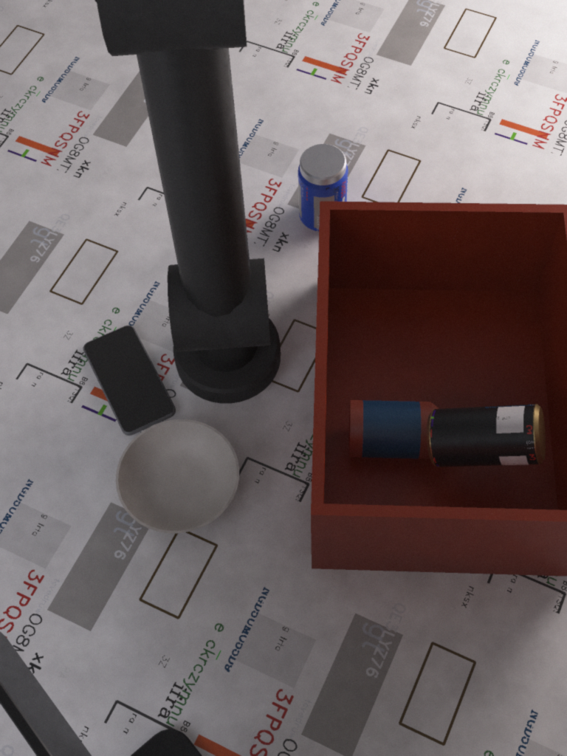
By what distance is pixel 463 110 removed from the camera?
150.4 centimetres

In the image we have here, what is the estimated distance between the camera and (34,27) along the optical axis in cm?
161.6

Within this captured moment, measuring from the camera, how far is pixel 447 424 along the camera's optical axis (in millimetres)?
1119

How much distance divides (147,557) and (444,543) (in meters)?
0.35

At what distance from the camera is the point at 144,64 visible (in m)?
0.86

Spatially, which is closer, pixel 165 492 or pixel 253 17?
pixel 165 492

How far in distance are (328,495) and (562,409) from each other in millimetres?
292

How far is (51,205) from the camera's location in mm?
1440

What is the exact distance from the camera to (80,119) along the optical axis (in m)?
1.52

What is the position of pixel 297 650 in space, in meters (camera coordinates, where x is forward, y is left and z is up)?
(1.126, -0.015, -0.302)

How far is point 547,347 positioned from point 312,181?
0.37 metres

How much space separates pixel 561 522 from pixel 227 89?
529 mm

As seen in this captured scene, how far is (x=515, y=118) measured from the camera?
4.900ft

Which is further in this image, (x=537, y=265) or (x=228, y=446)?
(x=537, y=265)

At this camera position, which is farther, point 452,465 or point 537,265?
point 537,265

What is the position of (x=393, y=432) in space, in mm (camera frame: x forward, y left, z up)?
(1179, -127, -63)

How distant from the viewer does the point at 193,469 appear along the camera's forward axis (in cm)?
123.1
